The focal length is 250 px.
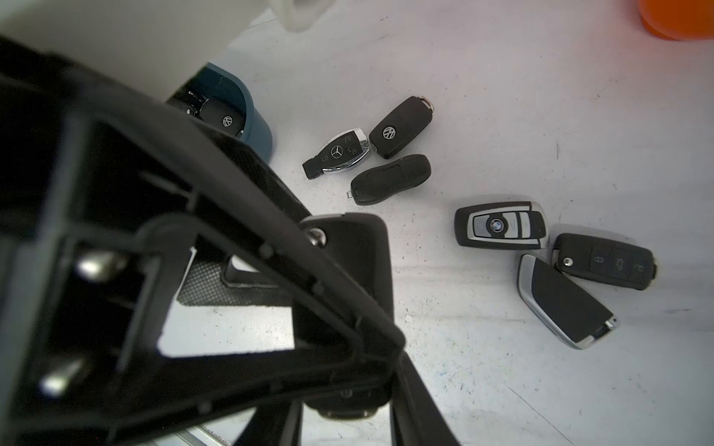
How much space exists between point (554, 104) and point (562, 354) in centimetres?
21.3

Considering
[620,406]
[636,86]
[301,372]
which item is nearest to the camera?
[301,372]

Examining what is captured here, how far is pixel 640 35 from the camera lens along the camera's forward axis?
23.4cm

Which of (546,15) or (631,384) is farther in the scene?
(546,15)

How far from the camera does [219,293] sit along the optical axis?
11.1 centimetres

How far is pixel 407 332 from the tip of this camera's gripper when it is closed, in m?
0.160

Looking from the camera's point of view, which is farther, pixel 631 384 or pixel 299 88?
pixel 299 88

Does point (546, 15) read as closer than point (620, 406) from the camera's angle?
No

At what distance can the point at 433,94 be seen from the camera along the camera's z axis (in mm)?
268

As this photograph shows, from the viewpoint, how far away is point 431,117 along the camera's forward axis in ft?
0.829

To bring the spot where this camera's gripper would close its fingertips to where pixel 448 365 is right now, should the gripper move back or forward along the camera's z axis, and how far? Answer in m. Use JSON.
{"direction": "forward", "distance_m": 0.131}

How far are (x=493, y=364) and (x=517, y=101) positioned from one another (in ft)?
0.767

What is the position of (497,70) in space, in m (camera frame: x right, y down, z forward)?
(0.155, -0.147, 0.258)

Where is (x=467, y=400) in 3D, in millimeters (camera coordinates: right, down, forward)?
(105, 145, 219)

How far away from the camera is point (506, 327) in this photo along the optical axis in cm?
22.1

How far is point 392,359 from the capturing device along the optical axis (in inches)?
3.14

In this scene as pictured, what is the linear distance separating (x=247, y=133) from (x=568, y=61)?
31.6cm

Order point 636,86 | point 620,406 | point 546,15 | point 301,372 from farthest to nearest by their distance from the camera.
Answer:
point 546,15 > point 636,86 > point 620,406 > point 301,372

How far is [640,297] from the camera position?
20.5cm

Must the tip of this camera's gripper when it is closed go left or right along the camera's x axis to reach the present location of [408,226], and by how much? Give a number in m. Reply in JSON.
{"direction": "right", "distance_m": 0.061}

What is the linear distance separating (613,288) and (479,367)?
127 mm

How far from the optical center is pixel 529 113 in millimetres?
245

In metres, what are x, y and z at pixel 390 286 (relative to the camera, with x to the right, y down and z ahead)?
(0.014, 0.019, 0.082)

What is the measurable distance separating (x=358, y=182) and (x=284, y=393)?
20.4 centimetres

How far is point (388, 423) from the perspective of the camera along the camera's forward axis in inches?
9.00

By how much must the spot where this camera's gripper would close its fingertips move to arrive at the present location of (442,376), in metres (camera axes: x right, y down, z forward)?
(0.085, 0.079, 0.131)

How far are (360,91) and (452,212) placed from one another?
0.536 ft
